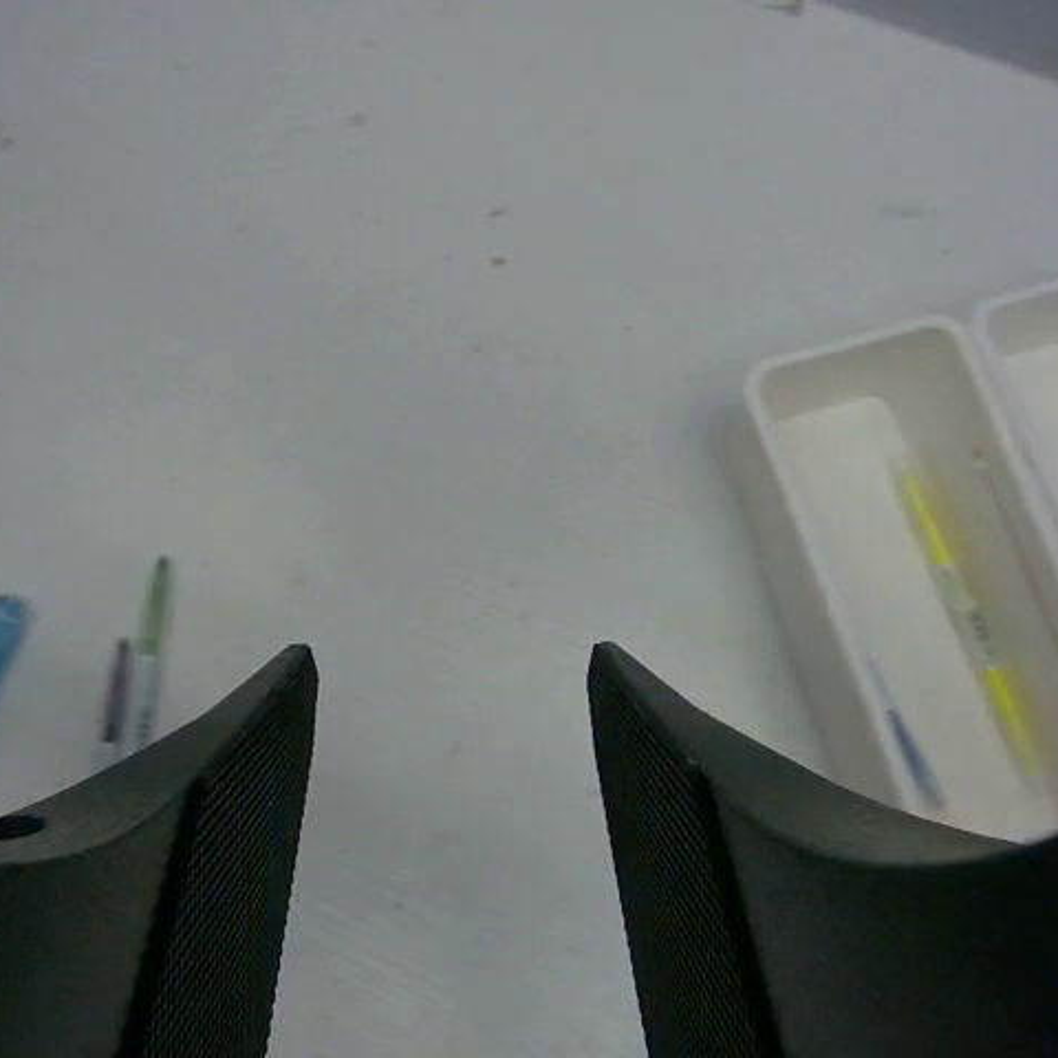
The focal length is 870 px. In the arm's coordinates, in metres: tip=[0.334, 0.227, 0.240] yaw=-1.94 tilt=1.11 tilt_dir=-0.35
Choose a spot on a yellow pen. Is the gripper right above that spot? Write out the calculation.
Yellow pen: pixel (955, 594)
Going straight down, the gripper lands at: (473, 706)
Error right in the image ≈ 0.212 m
Error up in the image ≈ 0.049 m
Image right, in the arm's axes = (cos(yaw), sin(yaw)) = (cos(-1.94), sin(-1.94)) = (-0.361, -0.933)
Image up, in the arm's axes = (-sin(yaw), cos(yaw)) = (0.933, -0.361)
Move = error right × image right + error up × image up = 0.212 × (-0.361, -0.933) + 0.049 × (0.933, -0.361) = (-0.031, -0.215) m
New position = tip + move = (0.334, 0.227) + (-0.031, -0.215) = (0.303, 0.012) m
Length of the move = √((-0.031)² + (-0.215)²) = 0.217 m
Lined up (within 0.02 m)? 0.217 ≥ 0.02, so no
